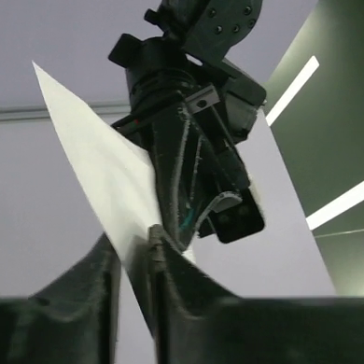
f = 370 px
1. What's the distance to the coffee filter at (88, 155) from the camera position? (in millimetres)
130 mm
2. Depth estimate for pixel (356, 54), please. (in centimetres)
232.7 cm
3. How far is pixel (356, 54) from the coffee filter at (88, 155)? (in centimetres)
255.7 cm
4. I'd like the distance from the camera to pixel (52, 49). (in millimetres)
749 mm
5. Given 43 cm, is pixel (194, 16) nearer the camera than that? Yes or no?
yes
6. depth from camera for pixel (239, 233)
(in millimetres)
319 mm
